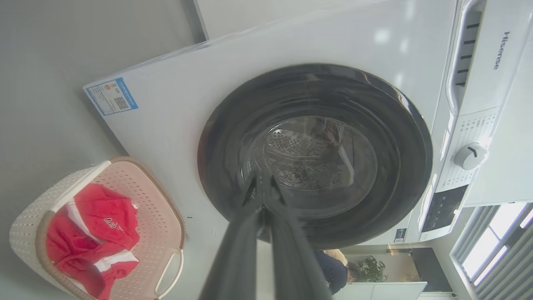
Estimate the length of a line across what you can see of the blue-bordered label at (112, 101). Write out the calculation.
Actual size ~ 6.8 cm
Edge pixels: (106, 81), (116, 112)
Size in the image = sqrt((116 - 106)**2 + (112 - 81)**2) = 33 px
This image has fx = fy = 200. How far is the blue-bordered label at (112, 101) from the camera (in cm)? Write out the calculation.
Depth = focal length * actual size / size in the image = 200 * 6.8 / 33 = 41.2 cm
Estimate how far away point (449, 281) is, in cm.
315.5
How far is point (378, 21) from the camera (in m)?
0.290
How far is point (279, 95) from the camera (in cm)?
34.9
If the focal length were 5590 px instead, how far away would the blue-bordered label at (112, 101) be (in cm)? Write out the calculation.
Depth = focal length * actual size / size in the image = 5590 * 6.8 / 33 = 1151.9 cm
